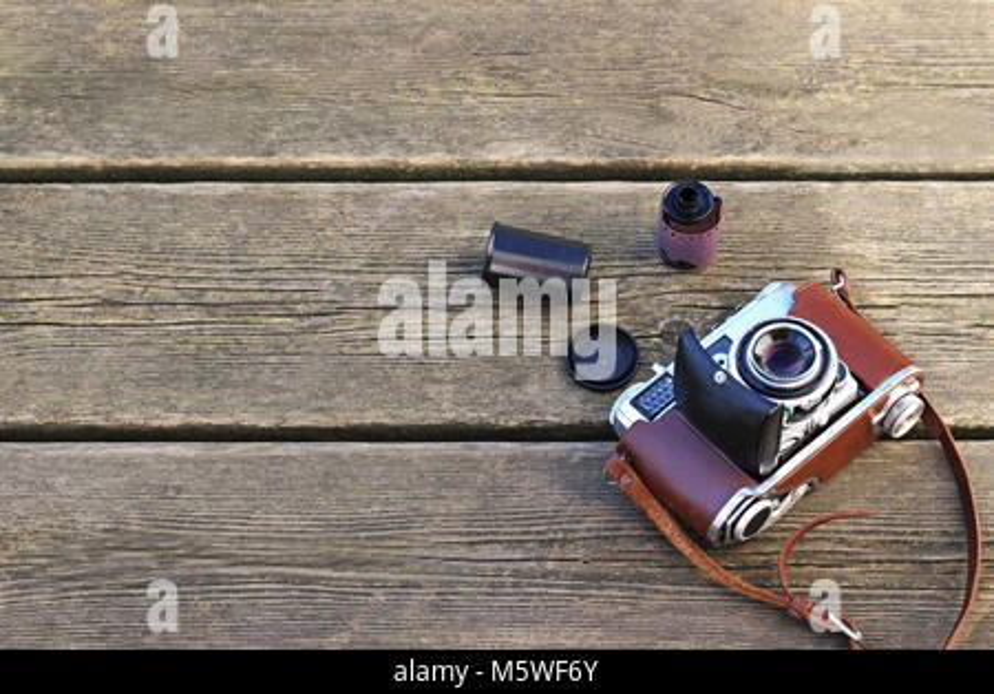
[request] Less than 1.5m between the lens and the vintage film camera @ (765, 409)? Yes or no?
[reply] yes
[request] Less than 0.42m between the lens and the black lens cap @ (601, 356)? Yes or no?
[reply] no
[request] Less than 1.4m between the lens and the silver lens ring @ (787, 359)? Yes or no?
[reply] yes
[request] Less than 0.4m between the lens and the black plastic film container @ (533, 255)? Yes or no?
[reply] no
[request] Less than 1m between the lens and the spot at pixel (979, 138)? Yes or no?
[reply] yes
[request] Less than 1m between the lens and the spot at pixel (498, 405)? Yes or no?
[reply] yes
